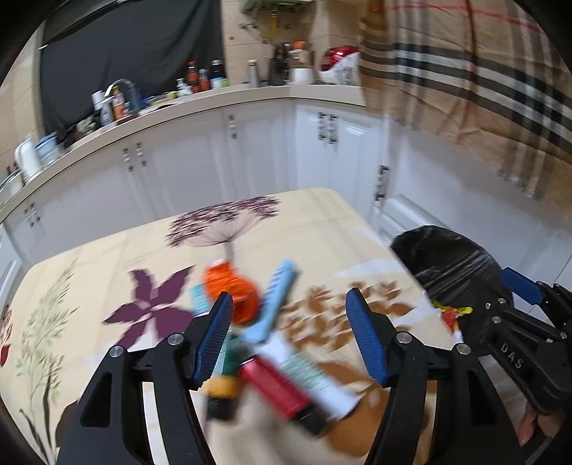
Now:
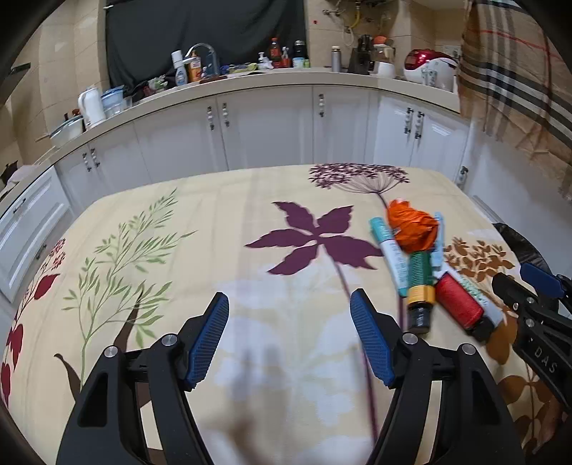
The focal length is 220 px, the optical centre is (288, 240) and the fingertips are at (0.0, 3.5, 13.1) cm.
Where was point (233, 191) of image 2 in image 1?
[108, 260]
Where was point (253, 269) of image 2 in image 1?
[103, 345]
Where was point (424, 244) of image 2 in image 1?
[243, 315]
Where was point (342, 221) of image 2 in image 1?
[176, 288]
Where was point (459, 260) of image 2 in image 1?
[306, 322]
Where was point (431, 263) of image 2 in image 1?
[243, 341]
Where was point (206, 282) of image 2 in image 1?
[79, 355]
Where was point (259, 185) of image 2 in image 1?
[126, 251]
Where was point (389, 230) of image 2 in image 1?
[208, 300]
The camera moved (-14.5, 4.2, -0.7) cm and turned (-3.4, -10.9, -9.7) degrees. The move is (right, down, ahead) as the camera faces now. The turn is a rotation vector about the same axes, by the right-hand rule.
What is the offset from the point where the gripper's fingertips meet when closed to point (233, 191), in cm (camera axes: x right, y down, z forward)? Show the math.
In image 1: (108, 260)
Lens distortion: too large to triangulate
Estimated depth ≈ 30.4 cm
Right of the camera ≈ -7.9 cm
Down from the camera ≈ -7.1 cm
From the fingertips = (right, down, depth) − fingertips = (-7.9, -7.1, 30.4) − (0.0, 3.5, 13.1) = (-7.9, -10.6, 17.3) cm
If I closed now, would that point be between the fingertips? no
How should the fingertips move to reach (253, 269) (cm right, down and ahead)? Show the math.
In image 1: (103, 345)
Lens distortion: too large to triangulate
Estimated depth ≈ 19.6 cm
Right of the camera = (x − centre x) × depth / focal length = (253 − 288) × 19.6 / 220 = -3.1 cm
Down from the camera = (y − centre y) × depth / focal length = (269 − 240) × 19.6 / 220 = 2.6 cm
From the fingertips = (right, down, depth) − fingertips = (-3.1, 2.6, 19.6) − (0.0, 3.5, 13.1) = (-3.1, -0.9, 6.5) cm
If I closed now, would that point be between the fingertips? no
